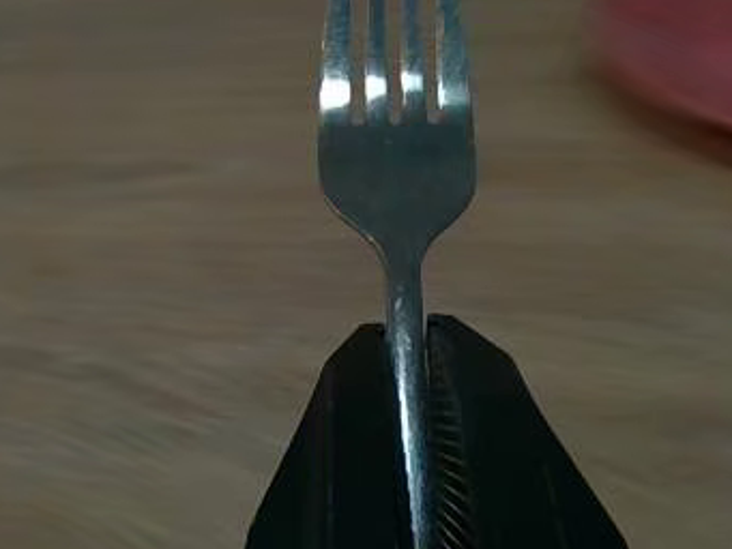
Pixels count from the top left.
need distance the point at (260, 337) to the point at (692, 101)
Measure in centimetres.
Estimated: 14.6 cm.
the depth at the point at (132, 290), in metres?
Roughly 0.258 m.
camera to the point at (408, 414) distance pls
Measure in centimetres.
It's roughly 9.2 cm from the lens.
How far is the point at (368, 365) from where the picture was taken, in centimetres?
Estimated at 9.3 cm.
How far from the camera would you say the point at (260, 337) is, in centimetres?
It's roughly 23.3 cm from the lens.
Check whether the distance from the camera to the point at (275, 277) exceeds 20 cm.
Yep.
